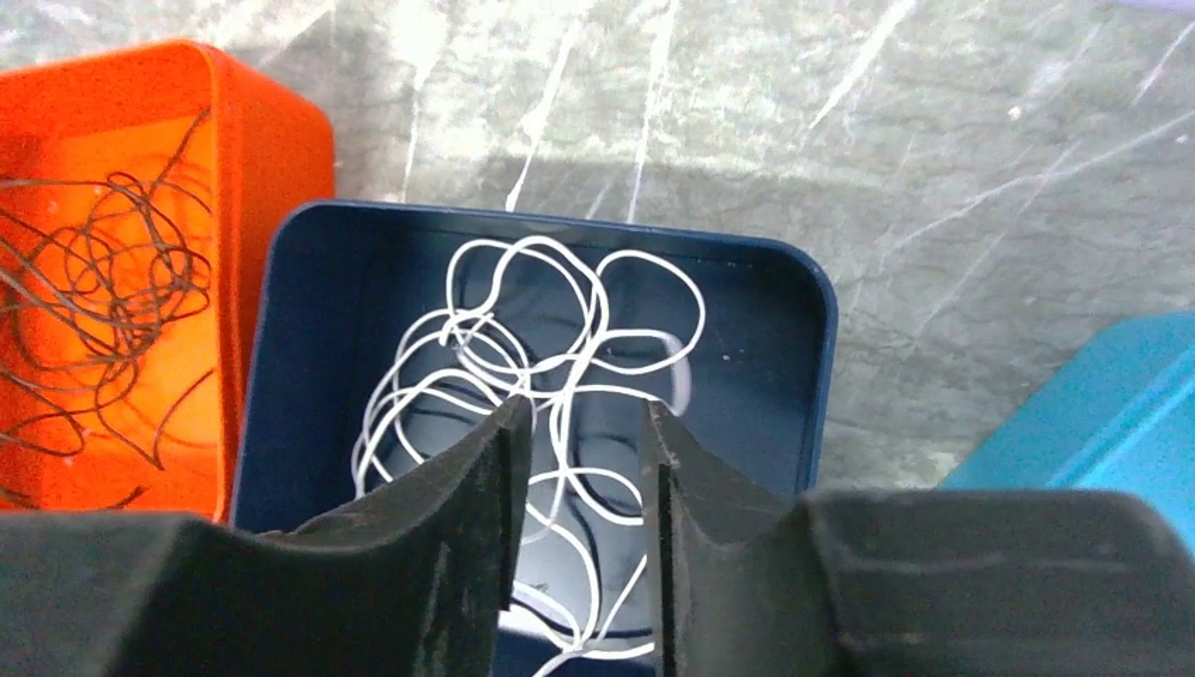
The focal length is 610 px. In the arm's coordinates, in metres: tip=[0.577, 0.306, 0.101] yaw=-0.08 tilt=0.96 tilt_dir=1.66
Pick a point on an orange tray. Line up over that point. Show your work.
Orange tray: pixel (102, 112)
Going straight down, the gripper lands at: (645, 401)
Offset right in the image ≈ -0.242 m
Offset up in the image ≈ 0.127 m
Image right, in the arm's axes = (cos(yaw), sin(yaw)) = (cos(-0.08), sin(-0.08)) = (0.997, -0.080)
Image up, in the arm's axes = (-sin(yaw), cos(yaw)) = (0.080, 0.997)
Move = offset right · image right + offset up · image up = -0.242 · (0.997, -0.080) + 0.127 · (0.080, 0.997) = (-0.231, 0.146) m
Target = tip + move = (0.577, 0.306) + (-0.231, 0.146) = (0.346, 0.452) m
Length of the move = √((-0.231)² + 0.146²) = 0.273 m
Lined up already (within 0.02 m)? 0.273 ≥ 0.02, so no
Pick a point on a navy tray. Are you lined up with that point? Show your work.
Navy tray: pixel (358, 254)
Going straight down, the gripper lands at: (645, 401)
Offset right in the image ≈ -0.105 m
Offset up in the image ≈ 0.055 m
Image right, in the arm's axes = (cos(yaw), sin(yaw)) = (cos(-0.08), sin(-0.08)) = (0.997, -0.080)
Image up, in the arm's axes = (-sin(yaw), cos(yaw)) = (0.080, 0.997)
Move = offset right · image right + offset up · image up = -0.105 · (0.997, -0.080) + 0.055 · (0.080, 0.997) = (-0.100, 0.063) m
Target = tip + move = (0.577, 0.306) + (-0.100, 0.063) = (0.477, 0.369) m
Length of the move = √((-0.100)² + 0.063²) = 0.118 m
Lined up (within 0.02 m)? 0.118 ≥ 0.02, so no
